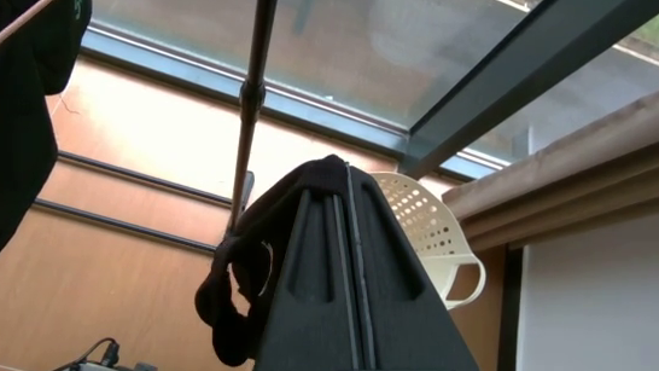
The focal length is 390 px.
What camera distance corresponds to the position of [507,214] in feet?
3.62

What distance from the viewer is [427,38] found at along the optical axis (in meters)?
1.06

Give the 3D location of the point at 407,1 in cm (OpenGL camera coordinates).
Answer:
(19.3, 45.4, -98.2)

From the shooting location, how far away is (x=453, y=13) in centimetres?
97.7

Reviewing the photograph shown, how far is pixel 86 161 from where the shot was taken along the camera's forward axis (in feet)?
3.93

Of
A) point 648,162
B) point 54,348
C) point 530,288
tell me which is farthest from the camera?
point 530,288

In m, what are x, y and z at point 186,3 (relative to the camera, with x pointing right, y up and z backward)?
(-0.424, 0.540, -1.142)

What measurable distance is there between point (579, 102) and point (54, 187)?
4.985 feet

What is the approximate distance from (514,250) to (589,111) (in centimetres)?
56.0

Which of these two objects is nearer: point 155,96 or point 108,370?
point 108,370

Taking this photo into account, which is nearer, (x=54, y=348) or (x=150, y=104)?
(x=54, y=348)

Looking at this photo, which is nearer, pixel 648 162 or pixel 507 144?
pixel 648 162

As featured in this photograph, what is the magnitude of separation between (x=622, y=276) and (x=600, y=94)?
1.516 ft

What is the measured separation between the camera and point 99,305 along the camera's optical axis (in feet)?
3.52

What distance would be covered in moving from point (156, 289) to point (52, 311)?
0.918ft

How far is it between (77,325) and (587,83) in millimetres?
1478

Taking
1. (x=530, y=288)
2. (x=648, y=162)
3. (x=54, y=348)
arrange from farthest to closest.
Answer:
1. (x=530, y=288)
2. (x=54, y=348)
3. (x=648, y=162)

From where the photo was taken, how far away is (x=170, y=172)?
1.25 m

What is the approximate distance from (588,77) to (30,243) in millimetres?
1556

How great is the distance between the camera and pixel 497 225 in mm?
1152

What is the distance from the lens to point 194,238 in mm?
1204

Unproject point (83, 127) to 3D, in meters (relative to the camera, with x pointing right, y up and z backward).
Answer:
(-0.801, 0.190, -1.230)

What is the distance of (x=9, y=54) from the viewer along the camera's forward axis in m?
0.49
